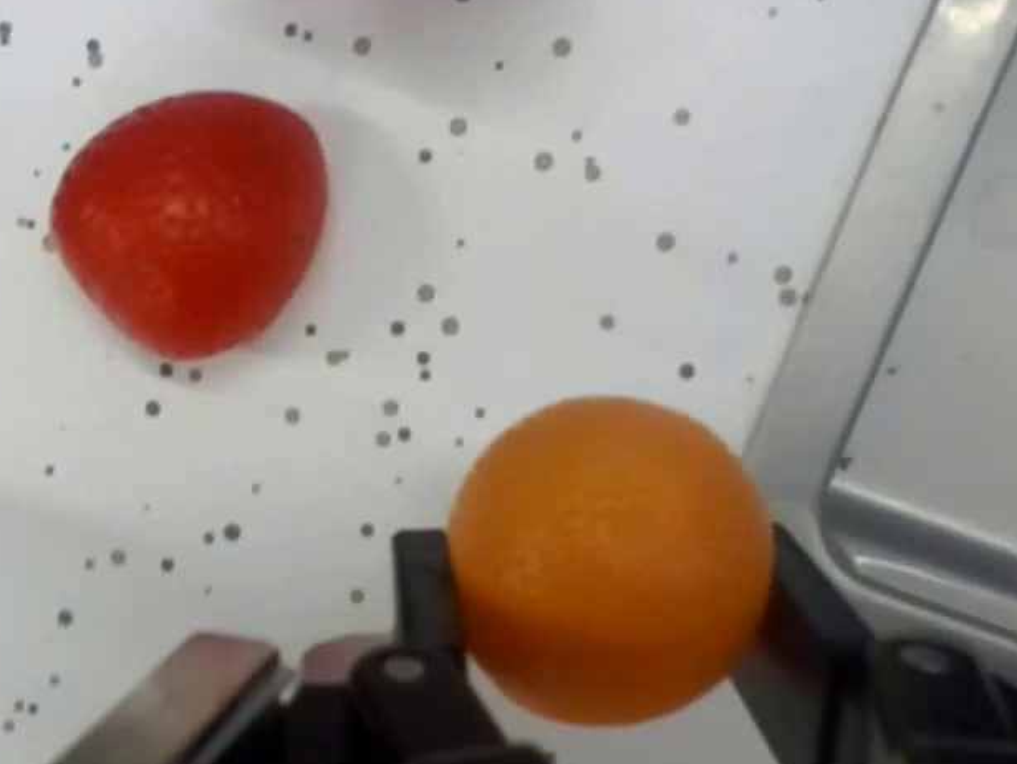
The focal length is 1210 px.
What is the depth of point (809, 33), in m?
0.206
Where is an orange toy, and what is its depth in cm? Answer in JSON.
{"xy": [610, 557], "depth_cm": 14.7}
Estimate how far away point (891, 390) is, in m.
0.273
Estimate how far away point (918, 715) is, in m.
0.113
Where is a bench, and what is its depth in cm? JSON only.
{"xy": [532, 257], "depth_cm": 21.6}
